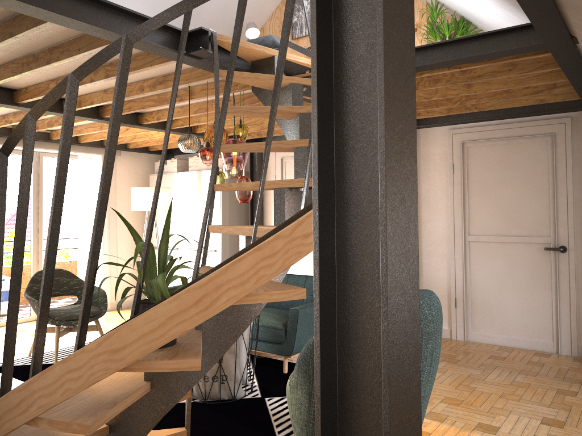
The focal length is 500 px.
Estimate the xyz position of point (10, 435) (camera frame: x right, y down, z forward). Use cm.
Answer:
(-124, 106, 223)

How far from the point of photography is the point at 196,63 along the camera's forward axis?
3.17 metres

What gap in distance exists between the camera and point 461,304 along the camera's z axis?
17.9ft

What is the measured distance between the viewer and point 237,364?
3.77 metres

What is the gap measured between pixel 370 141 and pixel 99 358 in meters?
1.38

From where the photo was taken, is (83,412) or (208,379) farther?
(208,379)

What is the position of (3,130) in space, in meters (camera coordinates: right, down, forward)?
(-3.47, -0.80, 6.07)

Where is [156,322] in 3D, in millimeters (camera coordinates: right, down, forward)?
(-472, 441, 1760)

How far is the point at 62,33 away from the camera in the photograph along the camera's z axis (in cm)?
303

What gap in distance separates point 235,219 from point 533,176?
3.80 m

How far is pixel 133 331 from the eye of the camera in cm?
176

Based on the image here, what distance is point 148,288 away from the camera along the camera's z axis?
198 centimetres

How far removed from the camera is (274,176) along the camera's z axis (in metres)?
6.98

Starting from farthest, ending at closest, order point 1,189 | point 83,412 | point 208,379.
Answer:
point 208,379
point 1,189
point 83,412

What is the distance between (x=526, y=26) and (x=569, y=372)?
10.0 ft

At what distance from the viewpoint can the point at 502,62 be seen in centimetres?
331

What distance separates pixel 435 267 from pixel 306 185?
160 inches

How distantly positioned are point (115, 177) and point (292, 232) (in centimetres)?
611

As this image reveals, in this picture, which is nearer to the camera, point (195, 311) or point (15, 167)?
point (195, 311)

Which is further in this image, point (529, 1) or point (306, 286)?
point (306, 286)

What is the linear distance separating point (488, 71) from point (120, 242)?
18.8 ft

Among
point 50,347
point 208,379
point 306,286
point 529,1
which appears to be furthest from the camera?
point 50,347

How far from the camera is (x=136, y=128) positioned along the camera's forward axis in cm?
613
